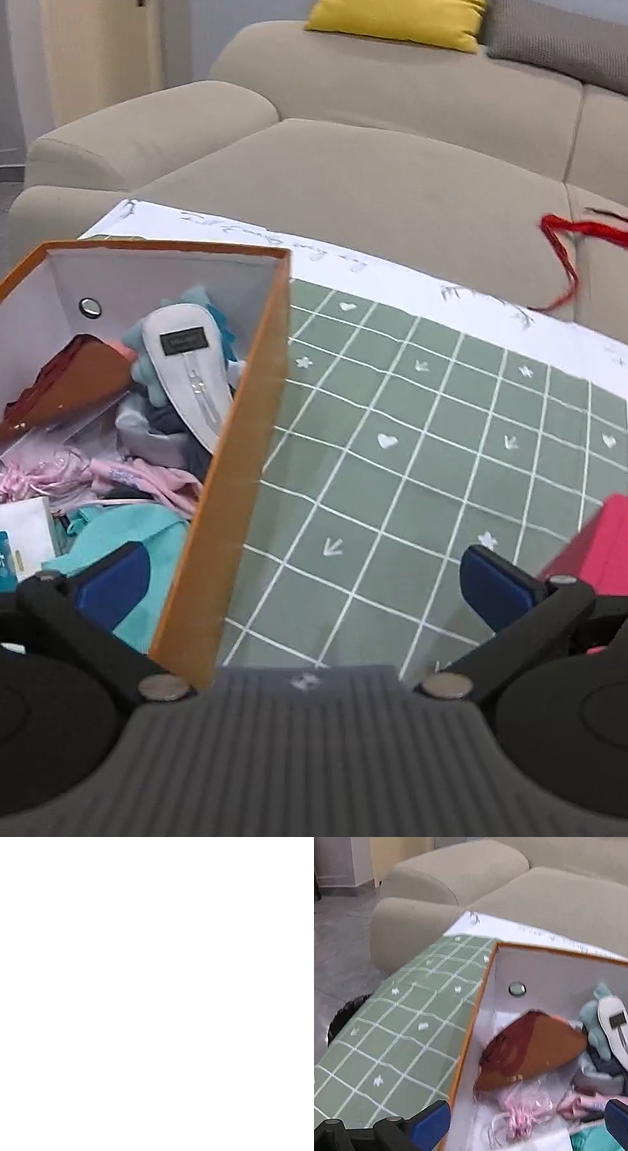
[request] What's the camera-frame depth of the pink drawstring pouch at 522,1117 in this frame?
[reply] 23.3 cm.
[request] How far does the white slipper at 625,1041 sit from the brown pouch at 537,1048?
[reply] 10.1 cm.
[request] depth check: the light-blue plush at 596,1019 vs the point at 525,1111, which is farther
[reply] The light-blue plush at 596,1019.
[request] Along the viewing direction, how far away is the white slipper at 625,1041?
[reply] 26.7 cm.
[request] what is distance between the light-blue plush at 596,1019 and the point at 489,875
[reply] 76.4 cm.
